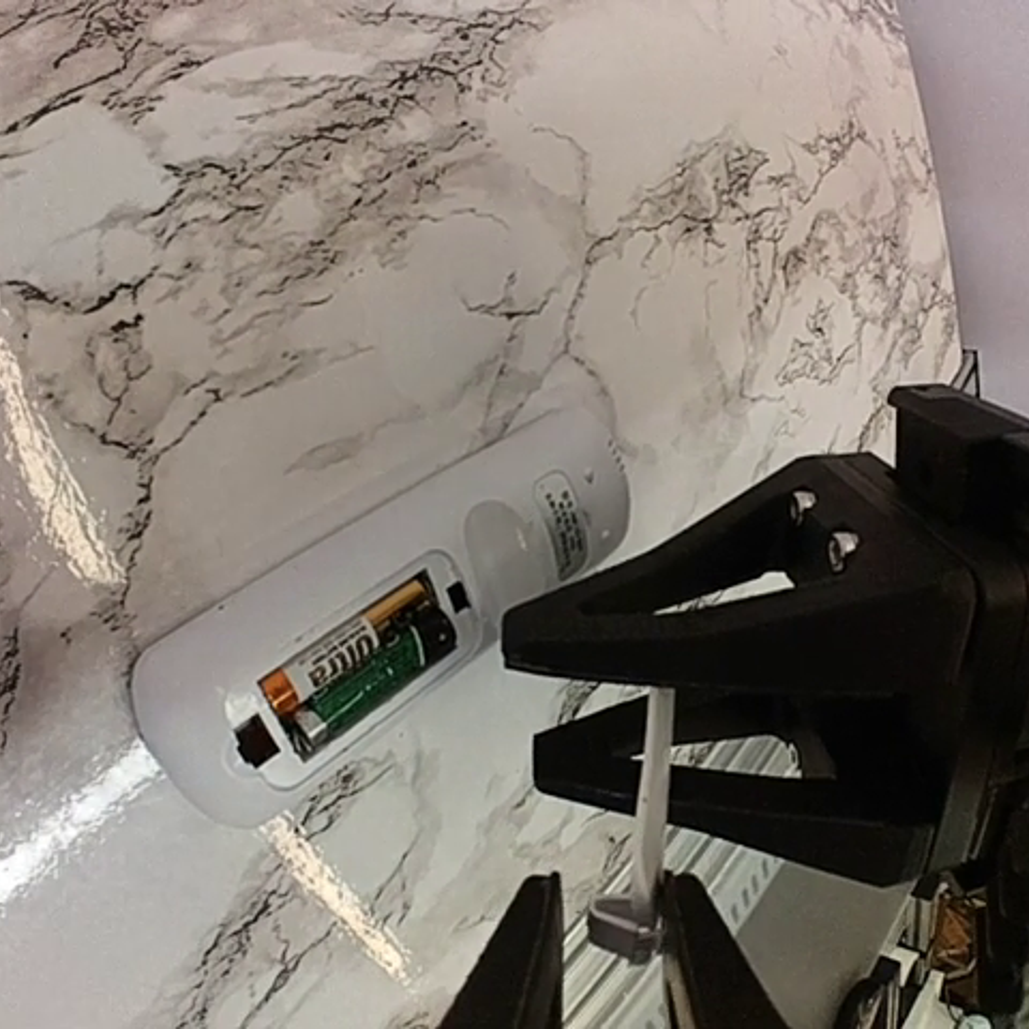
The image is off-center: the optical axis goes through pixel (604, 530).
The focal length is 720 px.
Query: Camera-frame coordinates of the dark battery (x right, y down, z forward), in cm?
Result: (-4.9, 3.1, 14.6)
Query: Give the remote control's coordinates in the camera frame, in cm, with axes x right, y down, z forward.
Result: (-7.5, 3.5, 11.8)
